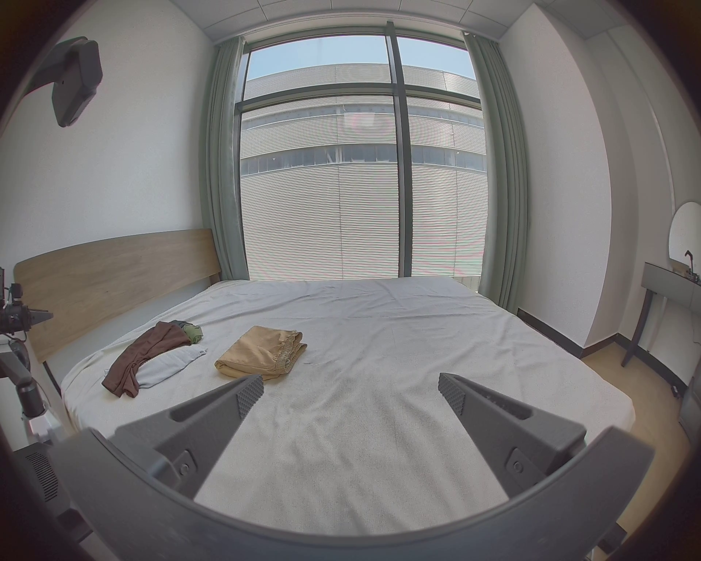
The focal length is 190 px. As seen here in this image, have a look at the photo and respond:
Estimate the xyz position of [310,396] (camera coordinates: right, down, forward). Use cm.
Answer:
(-9.8, 28.6, 42.1)

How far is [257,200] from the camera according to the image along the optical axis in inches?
57.36

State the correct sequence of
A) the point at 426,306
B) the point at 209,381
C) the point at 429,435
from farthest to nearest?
1. the point at 426,306
2. the point at 209,381
3. the point at 429,435

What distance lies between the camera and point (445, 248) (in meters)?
1.455

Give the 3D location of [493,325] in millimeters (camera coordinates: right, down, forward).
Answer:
(610, 189, 675)

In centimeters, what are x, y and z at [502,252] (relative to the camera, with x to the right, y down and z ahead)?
(127.2, -23.3, 130.5)

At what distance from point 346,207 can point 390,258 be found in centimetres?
55.6

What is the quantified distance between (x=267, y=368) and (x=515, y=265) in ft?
6.201

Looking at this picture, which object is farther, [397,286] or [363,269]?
[363,269]

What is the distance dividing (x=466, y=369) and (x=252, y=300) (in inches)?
43.89

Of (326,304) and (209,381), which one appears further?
(326,304)

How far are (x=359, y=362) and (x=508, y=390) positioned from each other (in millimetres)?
421

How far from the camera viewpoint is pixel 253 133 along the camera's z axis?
1.309m

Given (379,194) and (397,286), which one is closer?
(397,286)

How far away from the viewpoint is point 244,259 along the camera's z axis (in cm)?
148.9

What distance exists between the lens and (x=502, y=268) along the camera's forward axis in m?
1.334

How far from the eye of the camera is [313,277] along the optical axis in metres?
1.612

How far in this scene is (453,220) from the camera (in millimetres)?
1394

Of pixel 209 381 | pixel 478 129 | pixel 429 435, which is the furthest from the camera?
pixel 478 129

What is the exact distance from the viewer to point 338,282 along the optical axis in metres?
1.404

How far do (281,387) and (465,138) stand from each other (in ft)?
6.687

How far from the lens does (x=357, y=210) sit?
1.484 meters

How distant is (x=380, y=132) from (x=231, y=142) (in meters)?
1.248
